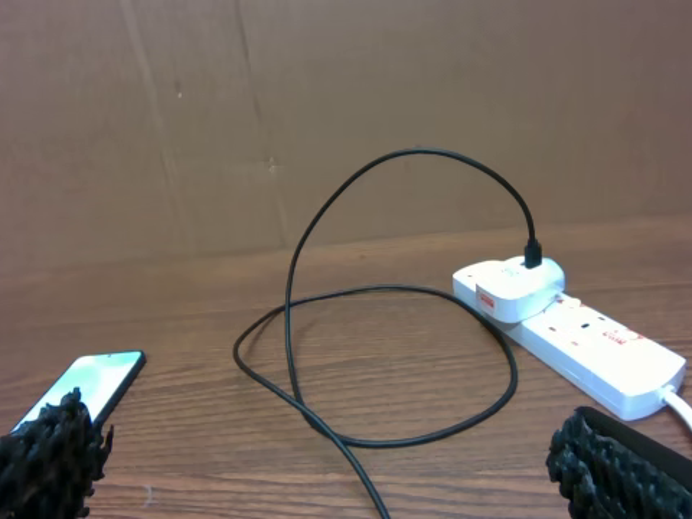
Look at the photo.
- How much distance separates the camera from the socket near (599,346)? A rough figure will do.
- 341 mm
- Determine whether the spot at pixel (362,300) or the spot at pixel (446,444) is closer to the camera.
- the spot at pixel (446,444)
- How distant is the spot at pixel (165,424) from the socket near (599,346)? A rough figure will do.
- 337 mm
